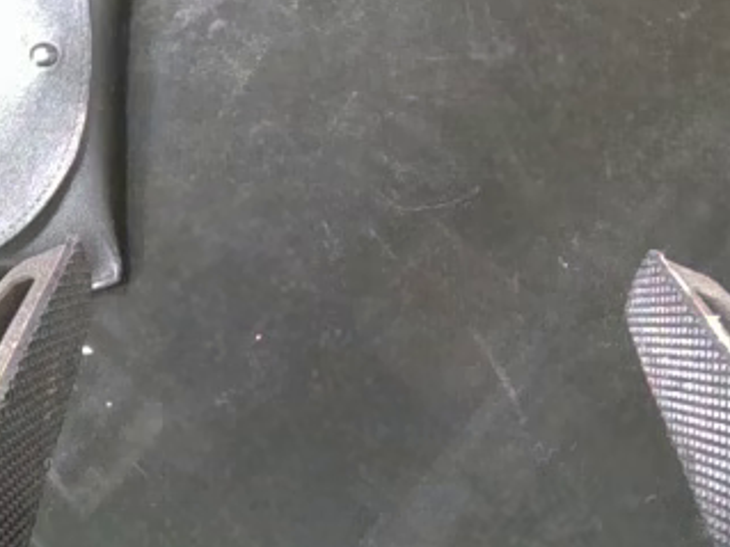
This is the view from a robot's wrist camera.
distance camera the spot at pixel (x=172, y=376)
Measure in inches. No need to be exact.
10 inches

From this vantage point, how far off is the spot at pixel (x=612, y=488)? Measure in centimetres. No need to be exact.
23 centimetres

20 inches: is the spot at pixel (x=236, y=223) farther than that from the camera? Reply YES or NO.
NO

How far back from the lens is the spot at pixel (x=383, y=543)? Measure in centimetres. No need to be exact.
24 centimetres

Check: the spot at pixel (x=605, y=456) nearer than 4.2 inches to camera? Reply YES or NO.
NO

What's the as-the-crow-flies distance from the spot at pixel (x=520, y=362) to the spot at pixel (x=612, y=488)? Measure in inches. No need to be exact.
2 inches

